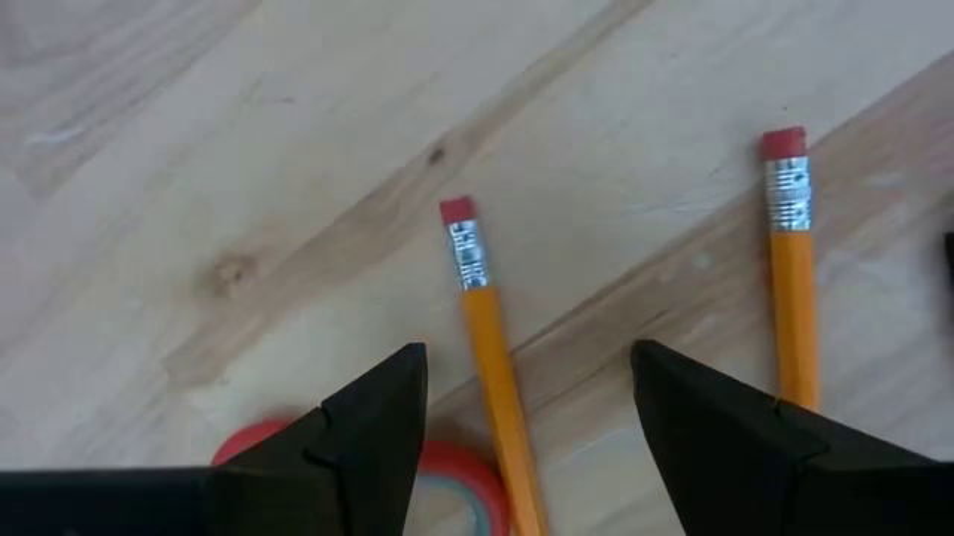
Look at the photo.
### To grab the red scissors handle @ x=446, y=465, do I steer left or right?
Left

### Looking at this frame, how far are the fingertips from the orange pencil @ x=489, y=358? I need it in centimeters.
0.8 cm

